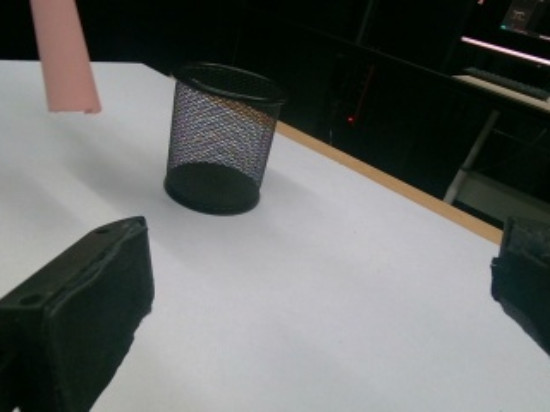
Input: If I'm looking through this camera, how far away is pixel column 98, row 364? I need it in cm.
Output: 7 cm
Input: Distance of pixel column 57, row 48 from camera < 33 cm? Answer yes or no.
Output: yes
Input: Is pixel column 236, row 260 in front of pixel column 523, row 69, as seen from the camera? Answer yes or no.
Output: yes
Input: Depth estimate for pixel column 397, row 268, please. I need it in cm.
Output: 29 cm
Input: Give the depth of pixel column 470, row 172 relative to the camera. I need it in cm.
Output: 157 cm
